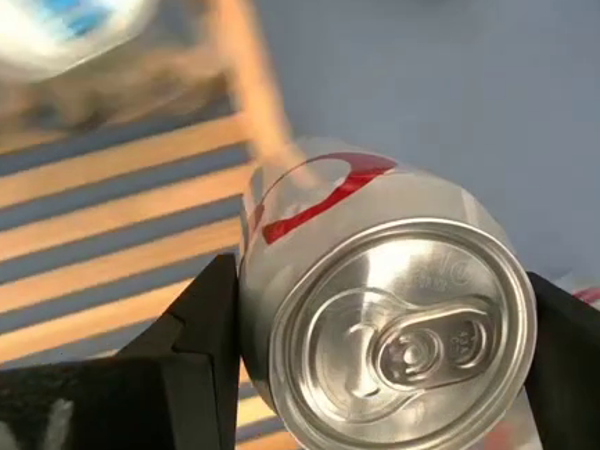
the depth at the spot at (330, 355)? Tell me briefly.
7.8 centimetres.
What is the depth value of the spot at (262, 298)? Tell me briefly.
Close to 8.1 centimetres.
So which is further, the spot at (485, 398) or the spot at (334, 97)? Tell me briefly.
I'd go with the spot at (334, 97).
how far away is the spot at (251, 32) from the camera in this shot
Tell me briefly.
23.4 centimetres.
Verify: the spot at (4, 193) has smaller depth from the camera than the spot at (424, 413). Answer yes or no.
No
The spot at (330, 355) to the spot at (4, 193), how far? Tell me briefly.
The distance is about 24.4 centimetres.
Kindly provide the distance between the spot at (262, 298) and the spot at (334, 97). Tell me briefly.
Straight line: 19.4 centimetres.
